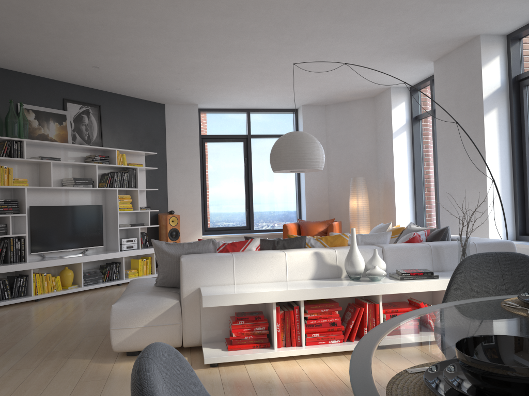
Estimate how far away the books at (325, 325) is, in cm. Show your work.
Opposite edges: (304, 326), (341, 323)
Physical span ~ 27.5 cm
Apparent span = sqrt((341 - 304)**2 + (326 - 323)**2) = 37 px
Focal length ~ 460 px
Depth = focal length * physical span / apparent span = 460 * 27.5 / 37 = 341.9 cm
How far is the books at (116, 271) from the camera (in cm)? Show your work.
Opposite edges: (116, 262), (117, 280)
Physical span ~ 27.2 cm
Apparent span = sqrt((117 - 116)**2 + (280 - 262)**2) = 18 px
Depth = focal length * physical span / apparent span = 460 * 27.2 / 18 = 695.1 cm
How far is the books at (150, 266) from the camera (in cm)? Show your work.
Opposite edges: (149, 256), (150, 274)
Physical span ~ 27.8 cm
Apparent span = sqrt((150 - 149)**2 + (274 - 256)**2) = 18 px
Depth = focal length * physical span / apparent span = 460 * 27.8 / 18 = 710.4 cm
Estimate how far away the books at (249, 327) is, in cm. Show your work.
Opposite edges: (229, 328), (268, 327)
Physical span ~ 28.4 cm
Apparent span = sqrt((268 - 229)**2 + (328 - 327)**2) = 39 px
Depth = focal length * physical span / apparent span = 460 * 28.4 / 39 = 335.0 cm
